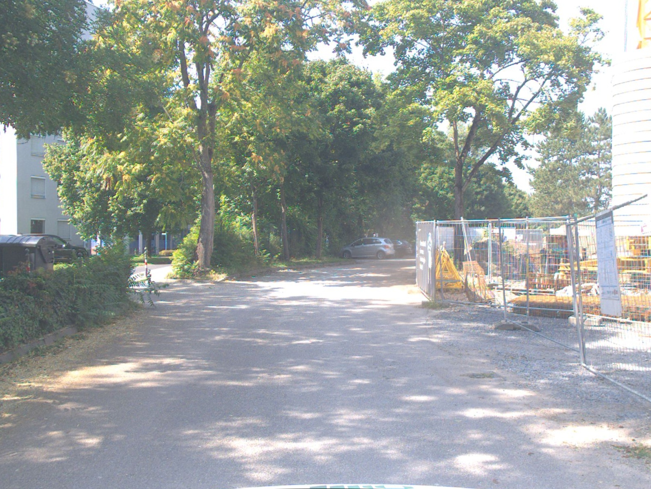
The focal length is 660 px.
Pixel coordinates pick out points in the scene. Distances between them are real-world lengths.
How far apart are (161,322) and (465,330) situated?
18.3ft

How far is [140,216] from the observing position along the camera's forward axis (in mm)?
43697

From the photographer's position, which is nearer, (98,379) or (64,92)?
(98,379)

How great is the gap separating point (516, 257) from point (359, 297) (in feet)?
47.0

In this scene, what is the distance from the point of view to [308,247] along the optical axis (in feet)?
146

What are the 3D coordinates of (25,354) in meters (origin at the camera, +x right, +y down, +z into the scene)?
(-3.64, 1.27, 7.99)

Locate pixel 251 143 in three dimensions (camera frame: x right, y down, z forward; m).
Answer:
(-2.85, -3.71, 25.22)

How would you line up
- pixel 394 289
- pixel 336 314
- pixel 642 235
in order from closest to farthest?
pixel 642 235
pixel 336 314
pixel 394 289

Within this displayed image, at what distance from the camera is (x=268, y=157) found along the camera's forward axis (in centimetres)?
2271

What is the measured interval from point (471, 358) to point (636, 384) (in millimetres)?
2312

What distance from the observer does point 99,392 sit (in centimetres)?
673

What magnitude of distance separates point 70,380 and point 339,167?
27601 millimetres

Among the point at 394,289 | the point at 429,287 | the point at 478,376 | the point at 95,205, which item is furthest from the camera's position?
the point at 95,205

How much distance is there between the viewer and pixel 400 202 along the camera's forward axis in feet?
180

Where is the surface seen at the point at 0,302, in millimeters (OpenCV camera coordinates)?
(-4043, 694, 8188)

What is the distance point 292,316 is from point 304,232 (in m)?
31.6

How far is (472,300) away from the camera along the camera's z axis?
1696 centimetres

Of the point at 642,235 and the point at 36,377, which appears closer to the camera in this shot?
the point at 642,235

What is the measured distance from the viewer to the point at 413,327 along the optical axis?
40.2 feet

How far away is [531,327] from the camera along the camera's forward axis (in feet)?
39.6

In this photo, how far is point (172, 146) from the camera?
21628 millimetres

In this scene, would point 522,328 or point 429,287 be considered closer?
point 522,328

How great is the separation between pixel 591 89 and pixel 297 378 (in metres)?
16.4
